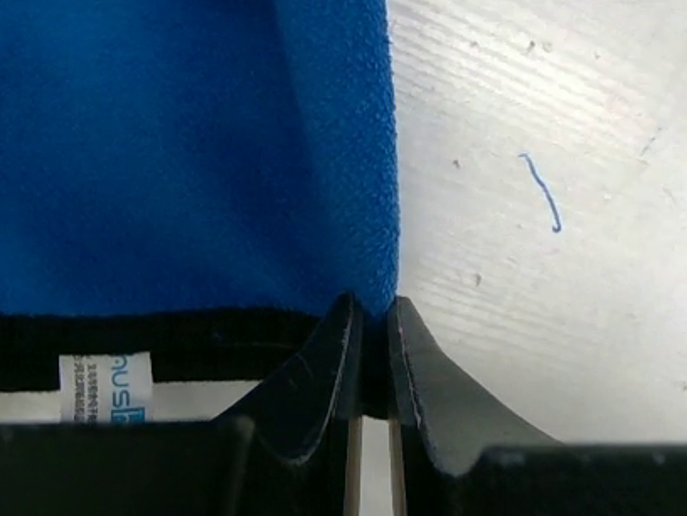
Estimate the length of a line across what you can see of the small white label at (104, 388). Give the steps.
True size ~ 2.1 cm
Edge pixels: (62, 390), (153, 387)
Size in the image = sqrt((153 - 62)**2 + (390 - 387)**2) = 91 px
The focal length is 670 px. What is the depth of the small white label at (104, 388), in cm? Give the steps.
Depth = focal length * true size / size in the image = 670 * 2.1 / 91 = 15.5 cm
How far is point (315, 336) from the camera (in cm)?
11.8
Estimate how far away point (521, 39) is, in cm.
17.3
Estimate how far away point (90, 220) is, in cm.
15.9
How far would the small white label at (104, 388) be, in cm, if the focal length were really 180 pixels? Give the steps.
Depth = focal length * true size / size in the image = 180 * 2.1 / 91 = 4.2 cm
